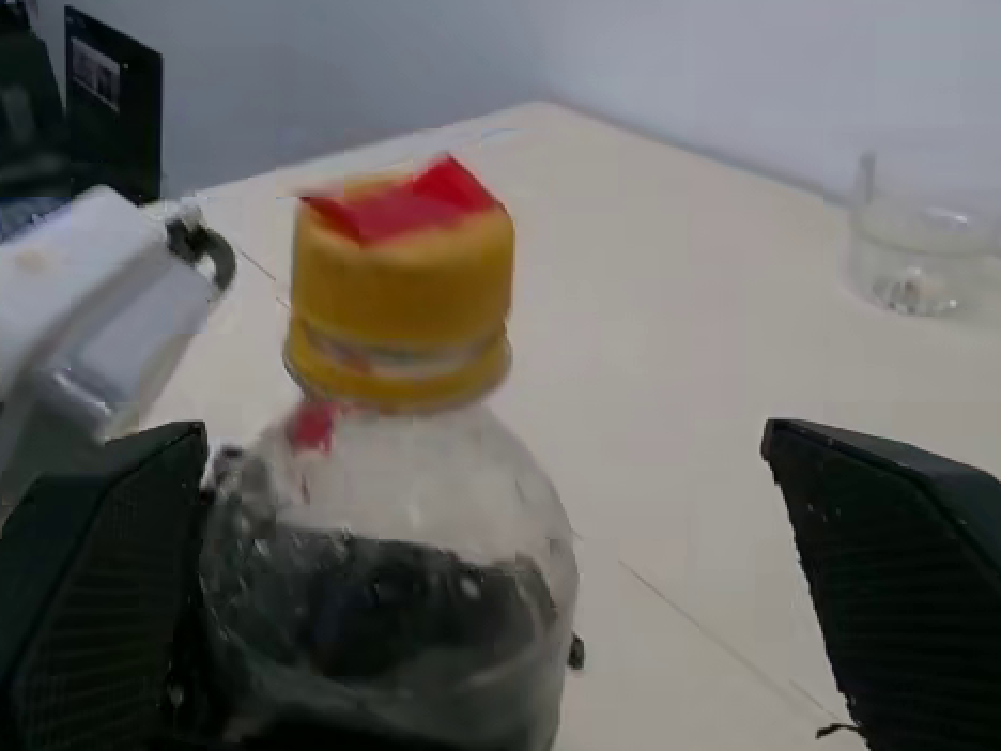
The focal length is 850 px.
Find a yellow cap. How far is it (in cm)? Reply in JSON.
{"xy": [398, 289], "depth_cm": 9.1}
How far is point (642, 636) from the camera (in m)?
0.303
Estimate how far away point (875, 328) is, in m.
0.474
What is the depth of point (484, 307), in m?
0.094
